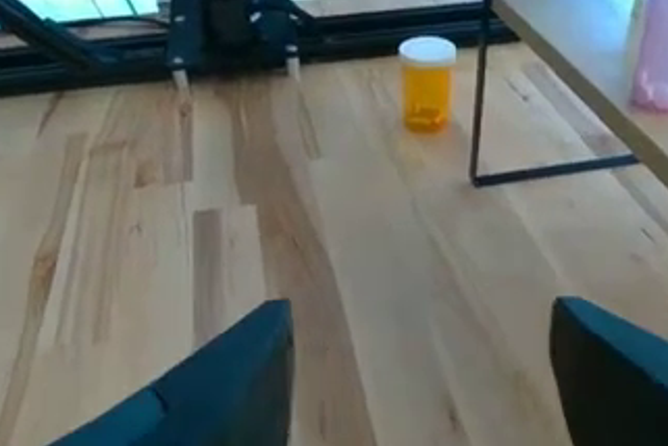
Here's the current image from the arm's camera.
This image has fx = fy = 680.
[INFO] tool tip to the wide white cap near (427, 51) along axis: 443 mm
